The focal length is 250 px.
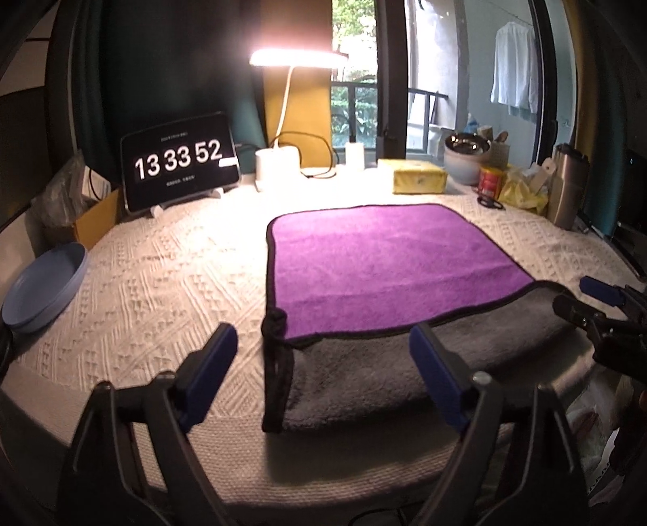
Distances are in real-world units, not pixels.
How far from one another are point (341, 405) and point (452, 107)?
2.592 metres

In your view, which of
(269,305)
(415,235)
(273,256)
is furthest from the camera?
(415,235)

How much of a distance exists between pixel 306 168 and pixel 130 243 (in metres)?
0.404

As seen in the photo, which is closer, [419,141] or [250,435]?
[250,435]

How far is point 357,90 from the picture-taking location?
71.15 inches

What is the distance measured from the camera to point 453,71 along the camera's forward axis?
5.140 ft

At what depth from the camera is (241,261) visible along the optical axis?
0.267 meters

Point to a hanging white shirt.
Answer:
(514, 67)

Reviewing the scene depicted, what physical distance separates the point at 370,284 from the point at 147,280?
248 mm

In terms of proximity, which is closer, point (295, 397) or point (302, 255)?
point (295, 397)

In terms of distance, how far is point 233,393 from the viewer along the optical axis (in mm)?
141

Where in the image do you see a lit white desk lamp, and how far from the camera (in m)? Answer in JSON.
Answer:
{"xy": [297, 59], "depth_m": 0.284}

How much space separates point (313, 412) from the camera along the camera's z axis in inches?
4.50

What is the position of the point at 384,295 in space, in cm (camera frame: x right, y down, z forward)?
(5.5, 3.0, 21.3)

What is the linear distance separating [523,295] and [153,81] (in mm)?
730

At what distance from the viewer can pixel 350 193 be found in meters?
0.444

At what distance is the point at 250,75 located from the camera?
1.282 ft

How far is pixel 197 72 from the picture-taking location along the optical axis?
36.2cm

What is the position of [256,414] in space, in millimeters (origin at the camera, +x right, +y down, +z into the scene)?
(-41, 96, 129)
